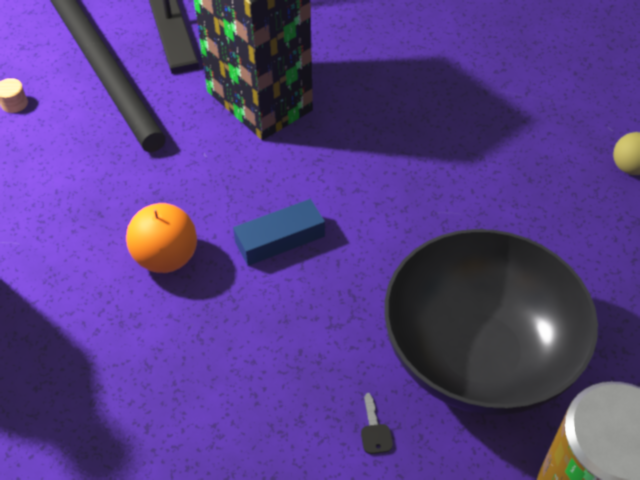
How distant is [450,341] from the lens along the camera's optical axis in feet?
2.39

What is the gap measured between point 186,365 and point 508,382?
0.26 meters

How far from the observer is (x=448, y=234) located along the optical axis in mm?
729

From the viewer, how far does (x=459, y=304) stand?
74.9 centimetres

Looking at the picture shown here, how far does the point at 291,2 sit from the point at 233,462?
1.283ft

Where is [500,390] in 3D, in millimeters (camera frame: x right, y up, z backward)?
(142, -118, -700)

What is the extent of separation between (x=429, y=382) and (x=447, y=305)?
0.378ft

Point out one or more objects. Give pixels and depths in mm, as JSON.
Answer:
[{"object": "bowl", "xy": [490, 321], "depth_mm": 740}, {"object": "cylinder", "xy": [12, 96], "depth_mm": 884}]

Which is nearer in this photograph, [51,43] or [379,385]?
[379,385]

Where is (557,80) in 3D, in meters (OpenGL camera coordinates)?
(0.246, 0.165, -0.924)

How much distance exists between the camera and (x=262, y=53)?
793 mm

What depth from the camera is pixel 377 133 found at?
0.88m

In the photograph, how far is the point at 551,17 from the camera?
0.99 meters

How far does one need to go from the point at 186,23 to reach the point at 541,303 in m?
0.51

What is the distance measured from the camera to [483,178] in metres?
0.84

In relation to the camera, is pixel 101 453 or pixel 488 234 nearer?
pixel 101 453

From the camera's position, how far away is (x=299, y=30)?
80.7 centimetres
